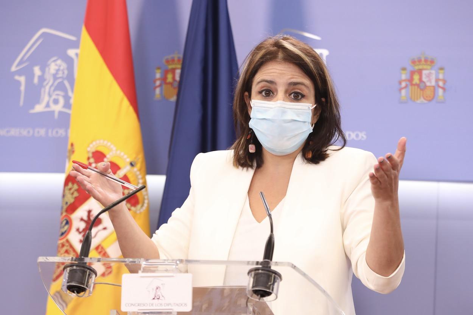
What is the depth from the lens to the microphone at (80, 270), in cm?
364.1
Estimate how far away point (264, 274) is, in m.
3.608
